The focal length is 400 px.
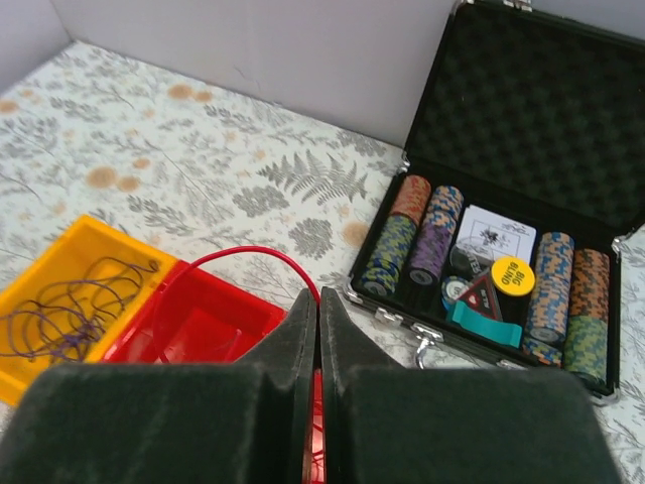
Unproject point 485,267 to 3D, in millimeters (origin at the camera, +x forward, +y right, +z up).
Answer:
(477, 196, -26)

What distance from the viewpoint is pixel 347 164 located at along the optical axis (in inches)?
22.90

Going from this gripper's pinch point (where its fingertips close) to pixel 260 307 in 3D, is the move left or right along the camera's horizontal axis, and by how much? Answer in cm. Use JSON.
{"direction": "left", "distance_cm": 5.7}

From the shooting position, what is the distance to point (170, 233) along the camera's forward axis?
0.499m

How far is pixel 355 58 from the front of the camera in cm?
52.5

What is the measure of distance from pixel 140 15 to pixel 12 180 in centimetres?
31.1

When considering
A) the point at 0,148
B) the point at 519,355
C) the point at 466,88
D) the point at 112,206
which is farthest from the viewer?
the point at 0,148

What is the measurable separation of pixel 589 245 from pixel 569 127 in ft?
0.499

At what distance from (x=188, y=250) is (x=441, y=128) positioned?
0.350 m

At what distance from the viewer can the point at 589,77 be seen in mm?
396

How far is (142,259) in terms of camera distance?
402mm

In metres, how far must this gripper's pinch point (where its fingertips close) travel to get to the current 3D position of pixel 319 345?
0.055

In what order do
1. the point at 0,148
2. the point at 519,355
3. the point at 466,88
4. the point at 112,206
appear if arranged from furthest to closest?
the point at 0,148 → the point at 112,206 → the point at 466,88 → the point at 519,355

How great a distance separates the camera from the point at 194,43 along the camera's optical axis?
60.8 centimetres

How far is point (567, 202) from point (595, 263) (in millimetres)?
83

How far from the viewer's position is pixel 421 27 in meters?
0.460

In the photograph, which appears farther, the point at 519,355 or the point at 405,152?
the point at 405,152

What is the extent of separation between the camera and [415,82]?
1.700 feet

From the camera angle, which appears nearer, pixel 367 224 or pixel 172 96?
pixel 367 224

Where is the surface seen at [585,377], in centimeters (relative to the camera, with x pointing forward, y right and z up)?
(39.5, 26.5, -13.2)

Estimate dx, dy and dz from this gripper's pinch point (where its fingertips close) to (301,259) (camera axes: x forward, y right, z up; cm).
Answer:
(34.2, -2.5, 0.3)

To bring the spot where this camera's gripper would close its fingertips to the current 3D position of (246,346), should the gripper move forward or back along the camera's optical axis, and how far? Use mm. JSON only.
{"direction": "forward", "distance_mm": 277}

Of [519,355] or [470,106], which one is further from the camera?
[470,106]

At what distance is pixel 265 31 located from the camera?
54.4cm

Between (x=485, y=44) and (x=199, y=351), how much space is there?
17.39 inches

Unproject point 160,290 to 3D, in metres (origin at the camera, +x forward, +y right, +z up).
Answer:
(0.372, -0.153, -0.042)

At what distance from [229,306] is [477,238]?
308mm
